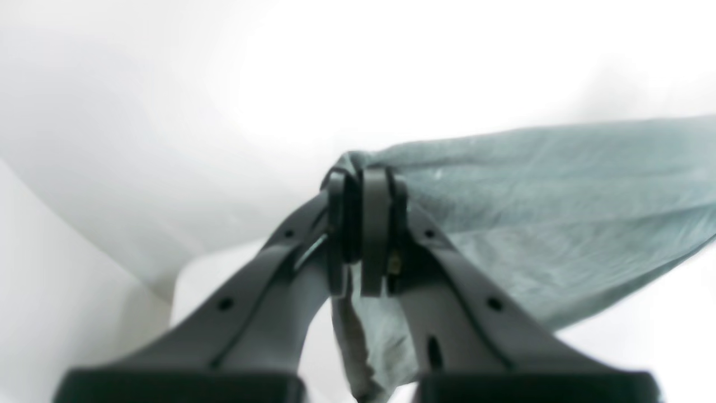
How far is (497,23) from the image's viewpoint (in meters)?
0.538

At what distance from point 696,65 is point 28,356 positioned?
4.729 feet

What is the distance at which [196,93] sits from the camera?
51.4cm

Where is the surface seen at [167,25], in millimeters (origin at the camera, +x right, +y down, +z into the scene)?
(-291, -265, 445)

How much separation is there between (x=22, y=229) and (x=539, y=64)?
1010 mm

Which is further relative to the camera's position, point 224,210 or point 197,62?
point 224,210

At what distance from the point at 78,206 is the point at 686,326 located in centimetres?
108.8

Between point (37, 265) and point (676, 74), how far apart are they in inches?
54.05

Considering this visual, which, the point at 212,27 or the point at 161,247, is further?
the point at 161,247

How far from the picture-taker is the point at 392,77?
0.563 meters

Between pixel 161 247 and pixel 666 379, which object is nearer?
pixel 666 379

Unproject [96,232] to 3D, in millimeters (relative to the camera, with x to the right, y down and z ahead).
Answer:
(-586, 60, 658)

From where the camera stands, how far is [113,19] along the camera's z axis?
42.8 cm

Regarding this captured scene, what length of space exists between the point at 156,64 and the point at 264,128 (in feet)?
0.619

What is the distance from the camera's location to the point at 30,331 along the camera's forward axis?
496 millimetres

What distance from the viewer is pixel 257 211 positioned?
708 mm

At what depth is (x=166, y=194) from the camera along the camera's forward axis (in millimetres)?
633

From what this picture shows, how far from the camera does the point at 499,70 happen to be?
0.595 meters

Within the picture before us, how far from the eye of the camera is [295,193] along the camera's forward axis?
0.696 metres

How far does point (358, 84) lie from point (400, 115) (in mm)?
111

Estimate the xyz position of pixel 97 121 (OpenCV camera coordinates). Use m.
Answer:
(-0.454, -0.142, 0.510)
